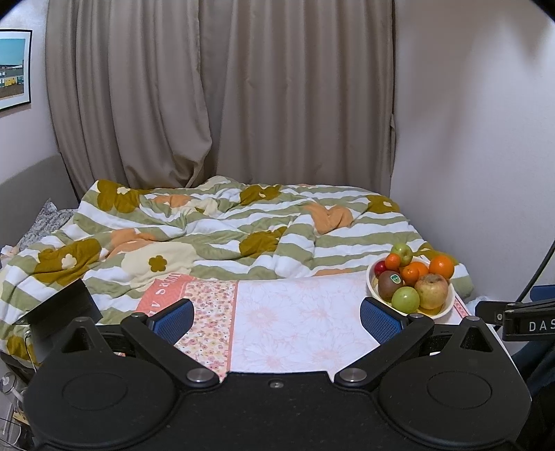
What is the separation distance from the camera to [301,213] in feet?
3.559

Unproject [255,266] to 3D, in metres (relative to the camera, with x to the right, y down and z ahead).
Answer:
(-0.073, 0.075, 0.811)

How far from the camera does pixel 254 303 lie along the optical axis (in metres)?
0.484

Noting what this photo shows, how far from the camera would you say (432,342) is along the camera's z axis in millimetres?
85

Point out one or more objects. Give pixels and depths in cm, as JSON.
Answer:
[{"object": "pink floral cloth", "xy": [298, 312], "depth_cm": 46.4}, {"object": "cream bowl", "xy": [450, 303], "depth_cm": 42.7}]

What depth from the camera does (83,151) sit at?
1.246 m

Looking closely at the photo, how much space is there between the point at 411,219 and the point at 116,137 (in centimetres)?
178.0

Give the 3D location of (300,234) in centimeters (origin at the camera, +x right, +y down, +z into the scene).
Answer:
(8.2, -2.8, 96.3)

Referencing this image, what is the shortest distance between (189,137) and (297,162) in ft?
2.171

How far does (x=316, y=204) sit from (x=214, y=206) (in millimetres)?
484

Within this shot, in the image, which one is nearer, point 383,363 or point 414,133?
point 383,363

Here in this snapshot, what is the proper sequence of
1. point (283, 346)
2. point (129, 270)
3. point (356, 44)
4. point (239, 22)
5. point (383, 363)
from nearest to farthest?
point (383, 363), point (283, 346), point (129, 270), point (239, 22), point (356, 44)

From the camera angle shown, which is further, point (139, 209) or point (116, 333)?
point (139, 209)

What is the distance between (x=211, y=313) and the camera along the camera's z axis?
1.508ft

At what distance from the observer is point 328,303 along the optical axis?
48.4 cm

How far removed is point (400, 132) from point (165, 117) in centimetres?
133.3

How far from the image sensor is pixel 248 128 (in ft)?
4.684

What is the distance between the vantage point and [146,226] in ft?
3.343
